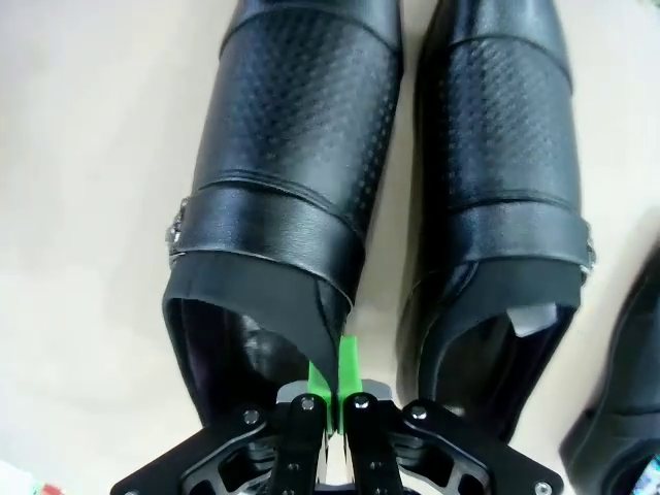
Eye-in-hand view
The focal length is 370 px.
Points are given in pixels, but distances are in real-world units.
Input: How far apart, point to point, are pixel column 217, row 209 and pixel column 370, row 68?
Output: 0.081 metres
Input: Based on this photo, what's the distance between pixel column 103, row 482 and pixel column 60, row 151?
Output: 0.370 metres
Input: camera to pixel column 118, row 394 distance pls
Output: 0.264 metres
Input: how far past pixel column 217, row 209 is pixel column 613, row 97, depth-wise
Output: 0.068 metres
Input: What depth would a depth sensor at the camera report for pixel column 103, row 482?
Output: 0.323 metres
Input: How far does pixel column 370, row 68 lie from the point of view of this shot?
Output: 0.133 metres
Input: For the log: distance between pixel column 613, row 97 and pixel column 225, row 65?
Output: 0.231 metres
